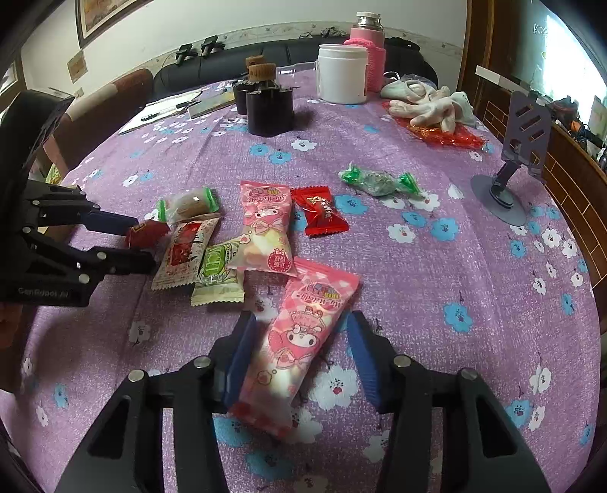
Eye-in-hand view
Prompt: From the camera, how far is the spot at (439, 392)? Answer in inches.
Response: 2.4 inches

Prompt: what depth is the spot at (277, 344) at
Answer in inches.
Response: 4.0 inches

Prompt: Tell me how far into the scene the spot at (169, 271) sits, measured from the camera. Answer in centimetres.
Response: 13.6 centimetres

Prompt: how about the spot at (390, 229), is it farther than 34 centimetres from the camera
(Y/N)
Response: N

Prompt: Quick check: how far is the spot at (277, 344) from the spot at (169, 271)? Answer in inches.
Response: 3.5 inches

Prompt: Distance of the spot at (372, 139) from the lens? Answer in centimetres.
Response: 21.9 centimetres

